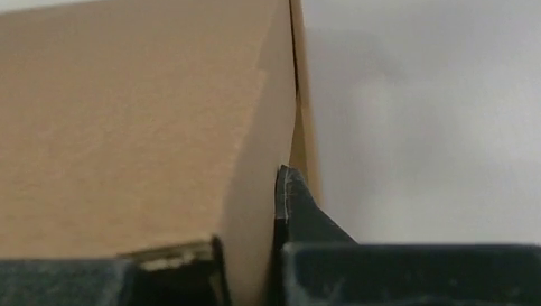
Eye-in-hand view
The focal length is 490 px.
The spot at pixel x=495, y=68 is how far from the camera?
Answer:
0.285 m
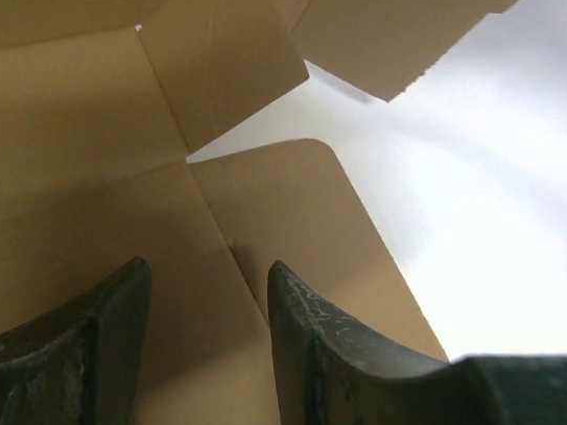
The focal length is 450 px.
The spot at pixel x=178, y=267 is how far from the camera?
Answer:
0.156 m
